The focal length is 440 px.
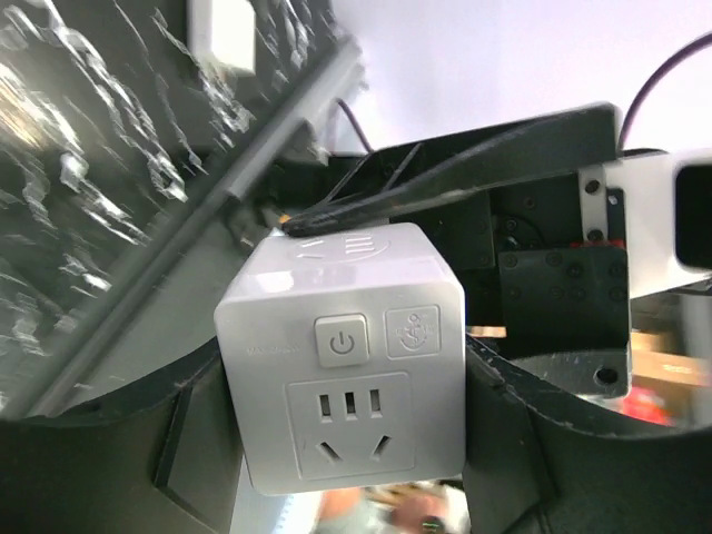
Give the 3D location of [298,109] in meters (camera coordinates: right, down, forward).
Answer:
(-0.075, -0.206, 0.551)

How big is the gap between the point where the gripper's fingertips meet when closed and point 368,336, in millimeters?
49

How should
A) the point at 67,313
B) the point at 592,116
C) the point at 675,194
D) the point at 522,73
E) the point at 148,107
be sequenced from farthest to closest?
the point at 522,73, the point at 148,107, the point at 67,313, the point at 675,194, the point at 592,116

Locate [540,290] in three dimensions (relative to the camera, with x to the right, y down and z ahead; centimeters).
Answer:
(7.8, 0.8, 18.4)

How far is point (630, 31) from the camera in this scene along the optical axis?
544 mm

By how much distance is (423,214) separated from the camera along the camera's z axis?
0.663ft

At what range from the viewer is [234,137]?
0.446 m

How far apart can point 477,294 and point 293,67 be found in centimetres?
43.7

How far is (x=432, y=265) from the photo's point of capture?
0.106 m

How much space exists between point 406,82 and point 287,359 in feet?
2.281

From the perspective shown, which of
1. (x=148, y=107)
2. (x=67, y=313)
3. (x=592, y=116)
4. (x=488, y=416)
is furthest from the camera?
(x=148, y=107)

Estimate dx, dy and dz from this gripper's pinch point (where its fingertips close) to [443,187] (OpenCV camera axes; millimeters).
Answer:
(32, -49, 5)

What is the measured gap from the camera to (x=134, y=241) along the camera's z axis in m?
0.350

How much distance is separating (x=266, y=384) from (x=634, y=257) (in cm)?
15.8

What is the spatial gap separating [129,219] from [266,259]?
0.273 m

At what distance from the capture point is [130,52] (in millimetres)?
324

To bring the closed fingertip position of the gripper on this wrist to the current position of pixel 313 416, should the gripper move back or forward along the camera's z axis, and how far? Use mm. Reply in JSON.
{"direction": "back", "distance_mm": 43}

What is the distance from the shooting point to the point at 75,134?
0.962 feet

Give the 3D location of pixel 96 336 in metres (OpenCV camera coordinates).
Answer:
(-0.202, 0.051, 0.332)

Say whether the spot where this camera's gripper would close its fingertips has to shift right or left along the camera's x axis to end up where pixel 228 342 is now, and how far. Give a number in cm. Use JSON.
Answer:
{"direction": "left", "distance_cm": 2.8}

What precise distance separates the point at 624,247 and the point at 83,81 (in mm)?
341

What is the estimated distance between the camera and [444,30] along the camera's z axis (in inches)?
24.55

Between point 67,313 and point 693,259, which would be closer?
point 693,259

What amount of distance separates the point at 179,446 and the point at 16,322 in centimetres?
27.4

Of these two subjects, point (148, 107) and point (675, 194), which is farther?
point (148, 107)

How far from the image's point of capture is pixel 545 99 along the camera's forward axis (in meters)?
0.647
